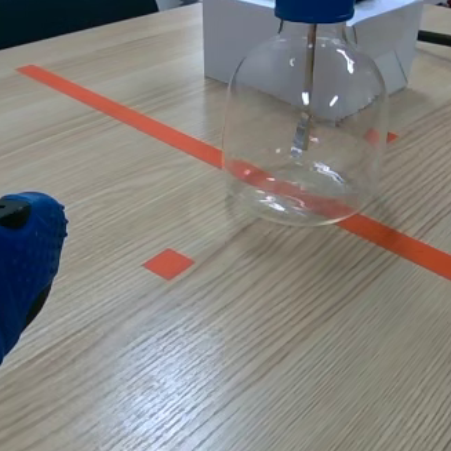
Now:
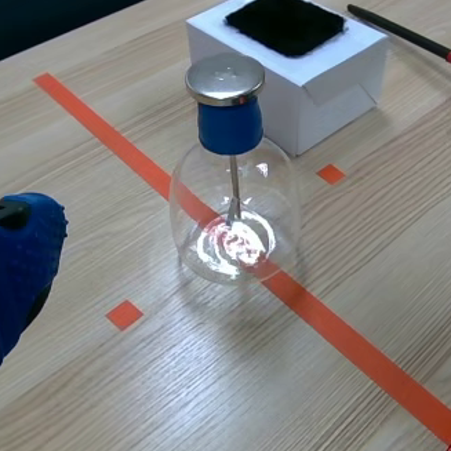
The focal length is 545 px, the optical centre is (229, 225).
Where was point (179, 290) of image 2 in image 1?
[237, 236]
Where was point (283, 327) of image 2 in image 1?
[383, 268]
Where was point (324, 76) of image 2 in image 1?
[370, 24]
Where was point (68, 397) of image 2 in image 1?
[103, 359]
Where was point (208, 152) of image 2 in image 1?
[288, 30]
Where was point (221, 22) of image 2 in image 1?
out of view
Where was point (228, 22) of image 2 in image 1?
out of view
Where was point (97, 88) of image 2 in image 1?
[93, 75]
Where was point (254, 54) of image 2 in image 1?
hidden
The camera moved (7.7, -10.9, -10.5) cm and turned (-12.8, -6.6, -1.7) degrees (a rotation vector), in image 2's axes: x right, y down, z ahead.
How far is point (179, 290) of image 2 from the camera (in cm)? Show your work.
In image 1: (237, 236)
Lens distortion: small
With the camera's turn undone = (237, 236) rotated by (12.8, 6.6, 1.7) degrees = (303, 113)
Disparity in y = 113 - 290 = -177 px
Pixels from centre = 113 - 225 = -112 px
Depth = (focal length · move down - pixels from centre · move ahead) / disparity = (545 · (-10.9) - (-112) · (-10.5)) / (-177) = (-5940.5 - 1176) / (-177) = -7116.5 / (-177) = 40.2 cm
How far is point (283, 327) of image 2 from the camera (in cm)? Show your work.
In image 1: (383, 268)
Lens distortion: small
With the camera's turn undone = (383, 268) rotated by (12.8, 6.6, 1.7) degrees = (455, 151)
Disparity in y = 151 - 327 = -176 px
Pixels from centre = 151 - 225 = -74 px
Depth = (focal length · move down - pixels from centre · move ahead) / disparity = (545 · (-10.9) - (-74) · (-10.5)) / (-176) = (-5940.5 - 777) / (-176) = -6717.5 / (-176) = 38.2 cm
